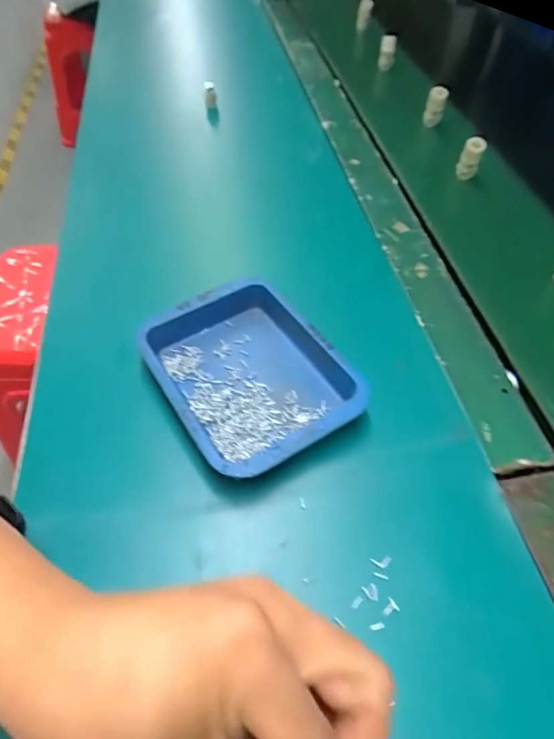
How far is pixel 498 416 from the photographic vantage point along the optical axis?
1.138ft

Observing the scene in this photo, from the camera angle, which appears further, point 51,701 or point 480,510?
point 480,510

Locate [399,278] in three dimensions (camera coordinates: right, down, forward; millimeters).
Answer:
(109, -82, 430)

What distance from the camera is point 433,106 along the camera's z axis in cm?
59.8

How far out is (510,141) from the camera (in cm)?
80.8

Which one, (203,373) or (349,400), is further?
(203,373)

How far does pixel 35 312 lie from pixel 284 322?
21.73 inches

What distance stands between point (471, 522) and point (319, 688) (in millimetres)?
178

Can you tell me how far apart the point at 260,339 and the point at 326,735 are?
271 millimetres

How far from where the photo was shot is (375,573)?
0.917 feet

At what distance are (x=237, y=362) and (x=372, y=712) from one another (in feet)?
0.838

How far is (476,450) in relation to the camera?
32.4 centimetres

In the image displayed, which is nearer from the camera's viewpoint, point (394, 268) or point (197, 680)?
point (197, 680)

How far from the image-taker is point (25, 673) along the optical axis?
14.2 cm

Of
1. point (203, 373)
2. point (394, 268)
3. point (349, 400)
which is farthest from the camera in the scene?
point (394, 268)

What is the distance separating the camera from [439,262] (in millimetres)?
443

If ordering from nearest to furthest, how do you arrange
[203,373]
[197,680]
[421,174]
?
1. [197,680]
2. [203,373]
3. [421,174]

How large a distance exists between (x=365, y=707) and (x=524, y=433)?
24.4 cm

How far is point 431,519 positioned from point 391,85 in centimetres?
66.4

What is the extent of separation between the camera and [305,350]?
35.8 centimetres

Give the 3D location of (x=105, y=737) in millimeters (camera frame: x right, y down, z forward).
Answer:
(-46, 99, 129)

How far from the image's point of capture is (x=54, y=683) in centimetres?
13.7

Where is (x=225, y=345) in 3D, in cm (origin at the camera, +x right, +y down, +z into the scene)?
(-4.1, -1.9, 38.0)
